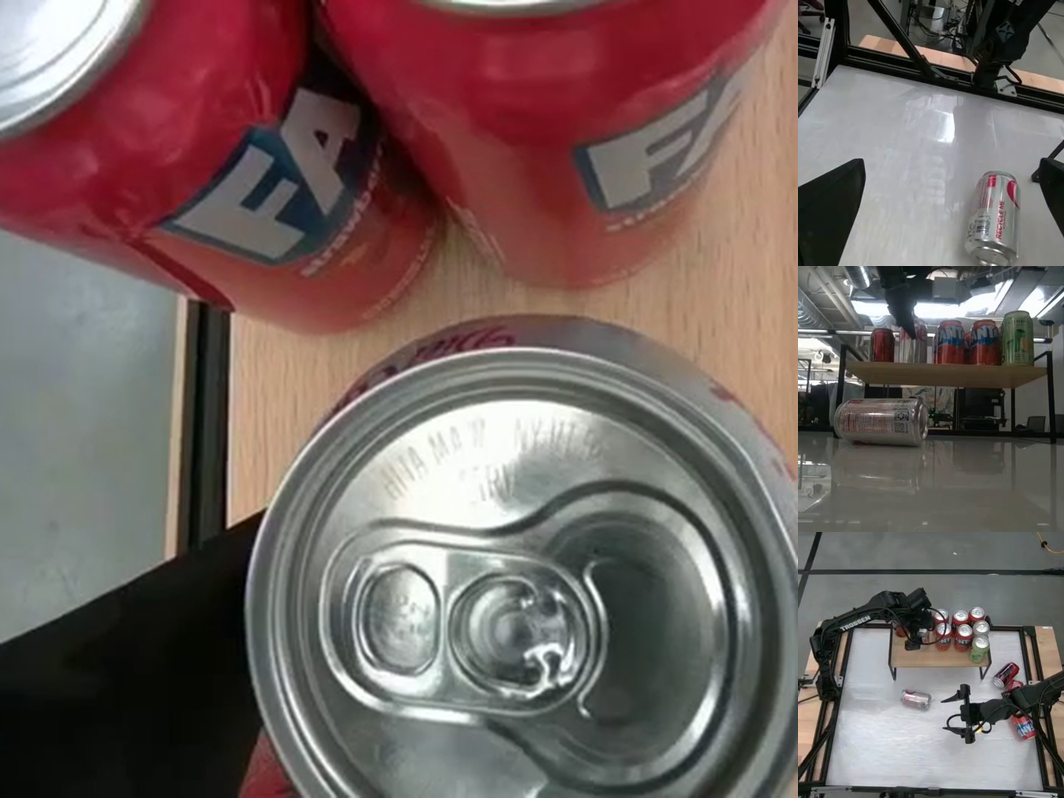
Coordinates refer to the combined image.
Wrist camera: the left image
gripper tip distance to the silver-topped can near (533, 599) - 3 cm
